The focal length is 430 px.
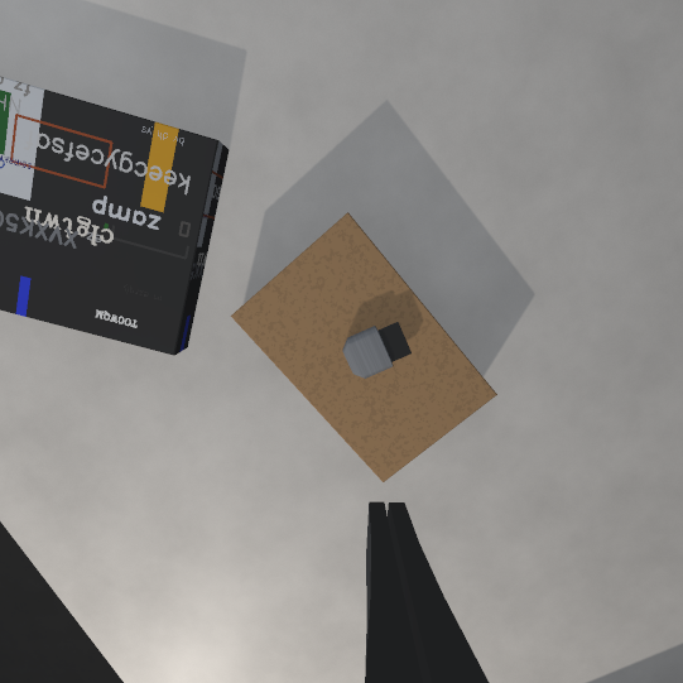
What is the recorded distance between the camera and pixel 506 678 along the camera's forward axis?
1.267ft

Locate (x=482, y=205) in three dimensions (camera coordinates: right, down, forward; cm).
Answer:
(10.0, -9.7, 30.1)

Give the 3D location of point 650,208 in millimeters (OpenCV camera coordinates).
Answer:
(221, -95, 303)

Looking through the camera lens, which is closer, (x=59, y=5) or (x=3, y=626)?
(x=59, y=5)

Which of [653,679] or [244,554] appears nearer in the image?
[244,554]

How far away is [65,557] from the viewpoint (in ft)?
1.175

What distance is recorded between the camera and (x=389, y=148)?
293mm

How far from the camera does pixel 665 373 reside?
32.8 centimetres

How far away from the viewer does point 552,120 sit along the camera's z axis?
29.0 centimetres

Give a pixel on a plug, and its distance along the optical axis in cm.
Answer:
(375, 350), 27.4 cm

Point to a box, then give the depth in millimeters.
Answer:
[345,307], 281 millimeters

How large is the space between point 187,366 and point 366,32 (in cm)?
26.4

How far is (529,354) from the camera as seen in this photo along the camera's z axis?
12.76 inches

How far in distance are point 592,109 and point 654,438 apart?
0.831ft

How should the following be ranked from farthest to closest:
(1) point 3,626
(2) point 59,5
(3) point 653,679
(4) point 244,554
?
1. (1) point 3,626
2. (3) point 653,679
3. (4) point 244,554
4. (2) point 59,5

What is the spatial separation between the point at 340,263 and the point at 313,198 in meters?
0.059

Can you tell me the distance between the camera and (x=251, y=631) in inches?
14.74

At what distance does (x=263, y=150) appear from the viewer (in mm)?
293

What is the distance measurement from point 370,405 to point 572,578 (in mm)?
248
